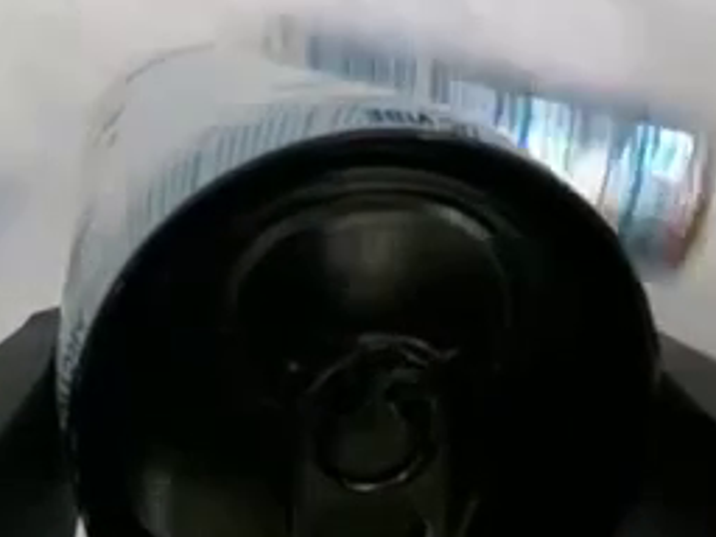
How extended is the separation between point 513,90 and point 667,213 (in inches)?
2.71

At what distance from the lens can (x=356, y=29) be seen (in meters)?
0.298

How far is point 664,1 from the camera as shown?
0.306 metres

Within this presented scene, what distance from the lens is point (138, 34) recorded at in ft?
0.957

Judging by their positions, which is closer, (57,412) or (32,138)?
(57,412)

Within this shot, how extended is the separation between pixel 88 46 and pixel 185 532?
240mm

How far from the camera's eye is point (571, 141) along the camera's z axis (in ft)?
1.027

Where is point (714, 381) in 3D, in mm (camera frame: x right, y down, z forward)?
(34, 11, 93)

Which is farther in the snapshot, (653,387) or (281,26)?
(281,26)

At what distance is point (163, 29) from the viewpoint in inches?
11.49

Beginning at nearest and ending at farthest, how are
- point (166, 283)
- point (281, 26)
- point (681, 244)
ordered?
point (166, 283), point (281, 26), point (681, 244)

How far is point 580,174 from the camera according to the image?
0.316m

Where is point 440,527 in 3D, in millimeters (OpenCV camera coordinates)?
(8, 25, 90)

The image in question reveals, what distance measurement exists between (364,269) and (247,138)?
0.016 m

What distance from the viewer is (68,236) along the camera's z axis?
0.304m

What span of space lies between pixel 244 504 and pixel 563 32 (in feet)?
0.834

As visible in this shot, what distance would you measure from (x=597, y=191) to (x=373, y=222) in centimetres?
24.9

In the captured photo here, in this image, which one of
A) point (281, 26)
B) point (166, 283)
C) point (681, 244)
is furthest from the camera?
point (681, 244)

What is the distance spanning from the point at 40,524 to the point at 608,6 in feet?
0.905

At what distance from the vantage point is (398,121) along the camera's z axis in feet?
0.261

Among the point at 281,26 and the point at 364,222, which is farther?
the point at 281,26

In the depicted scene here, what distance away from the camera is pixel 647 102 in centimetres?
31.4

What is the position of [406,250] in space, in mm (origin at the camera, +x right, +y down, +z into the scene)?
(4, -2, 84)
